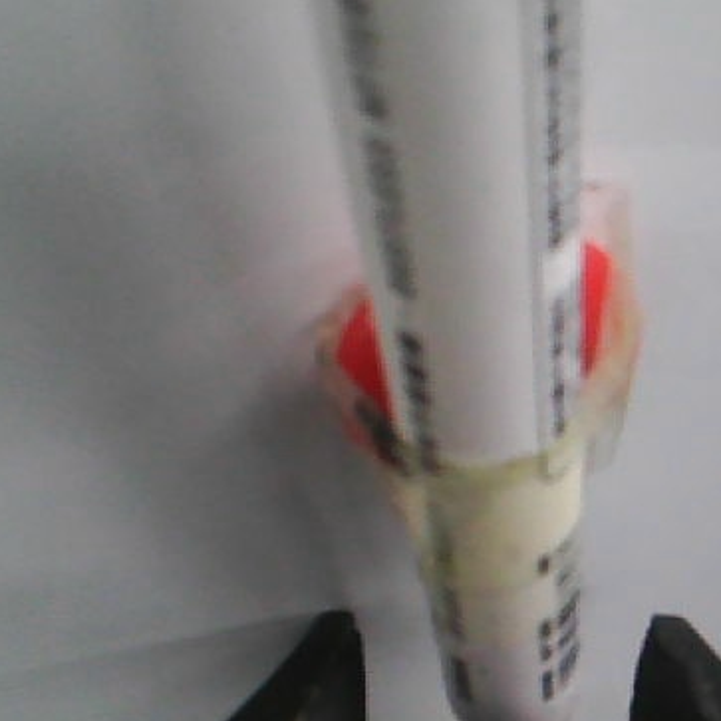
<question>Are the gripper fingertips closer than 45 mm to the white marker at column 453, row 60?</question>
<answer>No</answer>
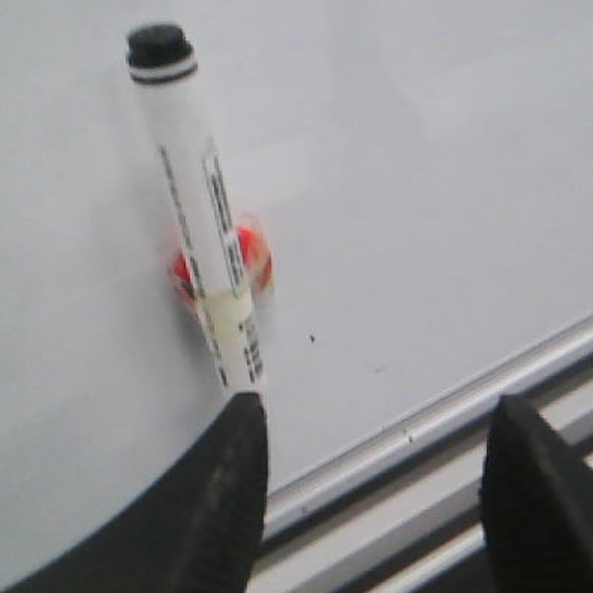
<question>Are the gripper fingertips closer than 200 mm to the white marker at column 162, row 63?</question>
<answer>Yes</answer>
